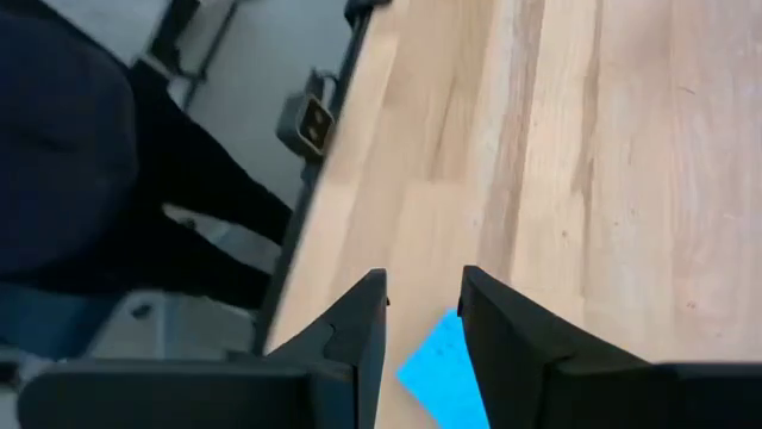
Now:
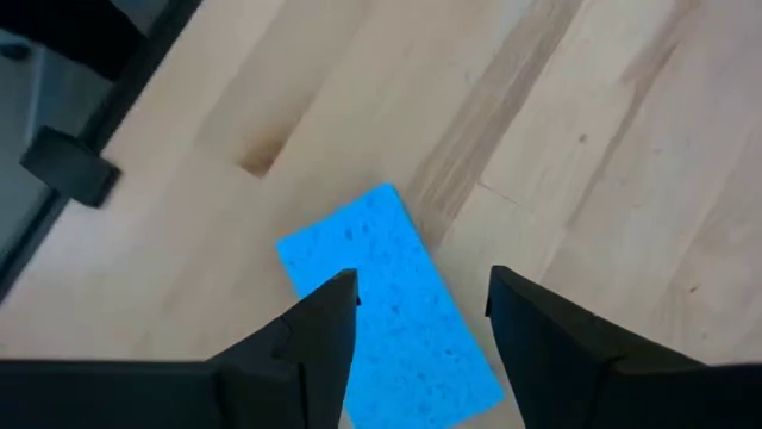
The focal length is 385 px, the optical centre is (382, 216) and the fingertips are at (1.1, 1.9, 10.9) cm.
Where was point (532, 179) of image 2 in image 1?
[545, 271]
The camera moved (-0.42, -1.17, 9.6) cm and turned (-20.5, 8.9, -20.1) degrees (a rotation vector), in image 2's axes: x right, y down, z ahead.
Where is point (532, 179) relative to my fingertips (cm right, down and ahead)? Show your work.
In image 1: (545, 271)
Lens distortion: small
Corrected for the turn = (545, 271) rotated by (20.5, -8.9, 20.1) degrees = (474, 175)
Disparity in x = 474 - 532 = -58 px
Pixels from centre = 474 - 382 = 92 px
Depth = (focal length * move right - pixels from centre * move ahead) / disparity = (385 * (-0.42) - 92 * 9.6) / (-58) = (-161.7 - 883.2) / (-58) = -1044.9 / (-58) = 18.0 cm
Right of the camera = (x - centre x) * depth / focal length = (532 - 382) * 18.0 / 385 = 7.0 cm
Down from the camera = (y - centre y) * depth / focal length = (179 - 216) * 18.0 / 385 = -1.7 cm
Offset = (right, down, depth) - fingertips = (7.0, -1.7, 18.0) - (1.1, 1.9, 10.9) = (5.9, -3.6, 7.1) cm
Between the fingers? no
